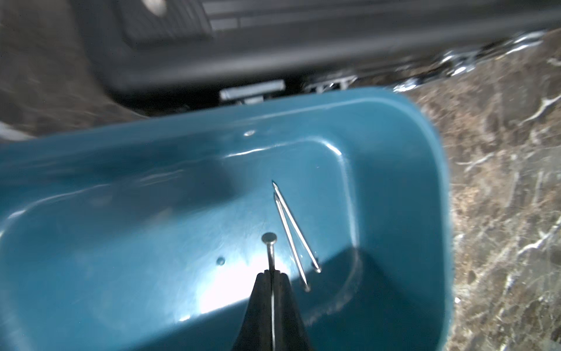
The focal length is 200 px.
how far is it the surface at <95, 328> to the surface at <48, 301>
0.028 meters.

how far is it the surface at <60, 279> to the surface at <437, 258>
0.209 meters.

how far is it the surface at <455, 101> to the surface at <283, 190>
0.194 meters.

